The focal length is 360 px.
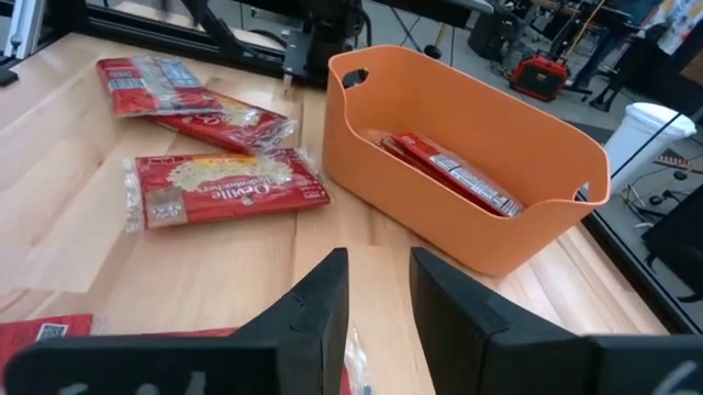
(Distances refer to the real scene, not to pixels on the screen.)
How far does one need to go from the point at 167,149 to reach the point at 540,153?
0.411 meters

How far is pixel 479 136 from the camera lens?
1.455 ft

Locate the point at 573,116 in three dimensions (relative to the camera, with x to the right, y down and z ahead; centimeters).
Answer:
(215.1, -78.8, 337.5)

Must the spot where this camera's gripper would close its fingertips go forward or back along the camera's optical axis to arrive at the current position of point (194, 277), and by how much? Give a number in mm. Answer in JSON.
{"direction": "forward", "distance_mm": 159}

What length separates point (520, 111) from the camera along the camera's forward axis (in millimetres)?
406

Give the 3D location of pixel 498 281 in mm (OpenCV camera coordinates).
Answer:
(148, 82, 353)

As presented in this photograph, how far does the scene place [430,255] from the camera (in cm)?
9.9

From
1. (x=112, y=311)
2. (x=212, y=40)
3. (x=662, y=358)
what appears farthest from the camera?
(x=212, y=40)

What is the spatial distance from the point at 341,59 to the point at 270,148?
0.408 ft

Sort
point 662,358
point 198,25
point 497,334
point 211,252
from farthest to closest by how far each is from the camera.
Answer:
1. point 198,25
2. point 211,252
3. point 497,334
4. point 662,358

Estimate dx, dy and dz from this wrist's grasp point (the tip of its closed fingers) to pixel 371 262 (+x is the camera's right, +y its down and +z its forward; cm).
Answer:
(1.0, 4.0, 21.8)

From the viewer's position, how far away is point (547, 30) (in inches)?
144.58

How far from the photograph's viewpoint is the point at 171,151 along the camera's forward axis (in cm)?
36.7

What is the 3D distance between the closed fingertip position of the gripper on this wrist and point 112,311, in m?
0.215

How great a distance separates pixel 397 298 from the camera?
0.304 metres

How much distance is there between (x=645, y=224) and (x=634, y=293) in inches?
92.38

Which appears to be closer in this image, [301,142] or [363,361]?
[363,361]

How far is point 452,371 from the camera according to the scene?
0.243ft

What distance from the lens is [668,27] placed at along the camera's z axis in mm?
3583

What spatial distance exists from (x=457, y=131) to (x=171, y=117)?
1.114 feet

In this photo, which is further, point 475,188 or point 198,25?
point 198,25

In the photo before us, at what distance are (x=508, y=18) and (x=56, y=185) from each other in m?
4.291

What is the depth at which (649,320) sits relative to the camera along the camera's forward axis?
1.209 feet

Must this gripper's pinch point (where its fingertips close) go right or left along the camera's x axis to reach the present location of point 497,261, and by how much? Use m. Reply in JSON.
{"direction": "right", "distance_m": 0.129}

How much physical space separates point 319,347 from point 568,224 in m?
0.298

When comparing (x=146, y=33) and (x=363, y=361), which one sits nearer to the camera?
(x=363, y=361)

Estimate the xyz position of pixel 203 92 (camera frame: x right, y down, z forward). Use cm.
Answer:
(-17.6, -12.9, 42.8)
